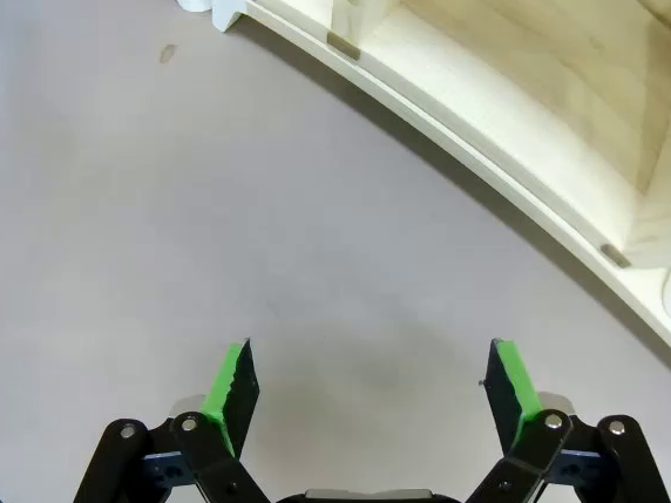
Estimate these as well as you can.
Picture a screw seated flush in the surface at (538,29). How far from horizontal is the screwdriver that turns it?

~89°

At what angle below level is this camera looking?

~82°

